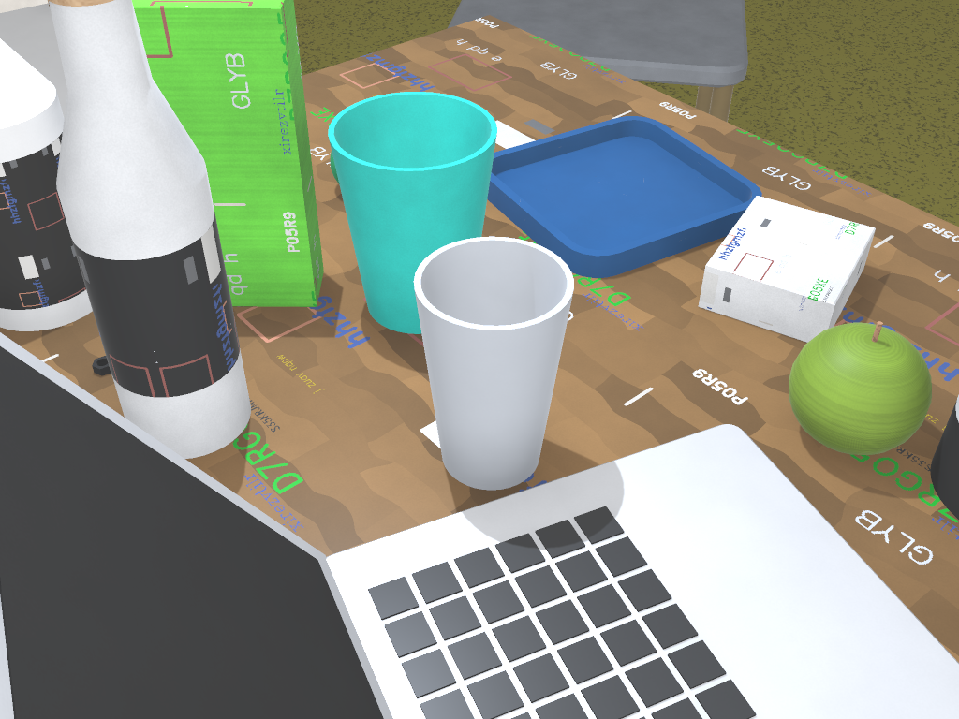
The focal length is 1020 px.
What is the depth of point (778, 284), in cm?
55.2
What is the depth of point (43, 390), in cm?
30.7
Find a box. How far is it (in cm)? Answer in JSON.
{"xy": [244, 136], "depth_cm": 51.4}
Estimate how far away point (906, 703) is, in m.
0.380
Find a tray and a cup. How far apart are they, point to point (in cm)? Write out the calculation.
Tray: pixel (617, 195), depth ≈ 67.5 cm
Cup: pixel (493, 362), depth ≈ 41.6 cm
Offset in the image plane ≈ 13.9 cm
Depth offset = 67.5 - 41.6 = 25.9 cm
Straight-line distance = √(offset in the image plane² + depth offset²) = √(13.9² + 25.9²) = 29.4 cm
